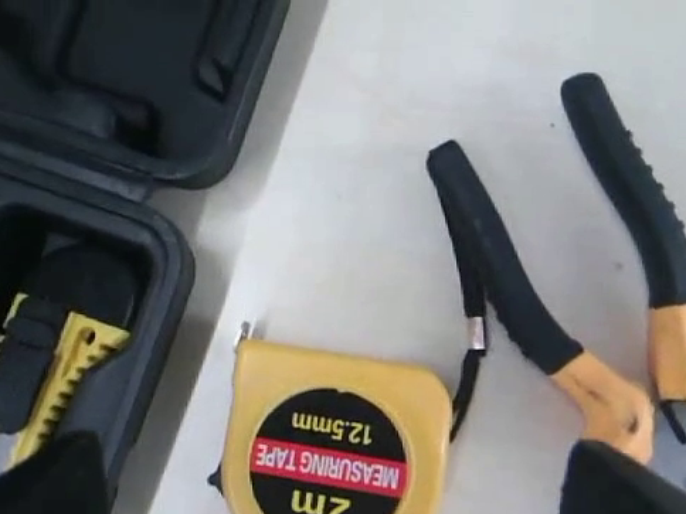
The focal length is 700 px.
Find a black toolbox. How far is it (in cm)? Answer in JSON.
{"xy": [36, 116], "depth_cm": 17.9}
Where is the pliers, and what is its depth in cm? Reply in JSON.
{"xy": [685, 439], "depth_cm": 18.1}
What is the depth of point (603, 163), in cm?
19.1
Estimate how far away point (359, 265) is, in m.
0.20
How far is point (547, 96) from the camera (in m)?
0.20
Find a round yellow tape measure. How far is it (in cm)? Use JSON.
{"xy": [335, 463], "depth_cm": 18.0}
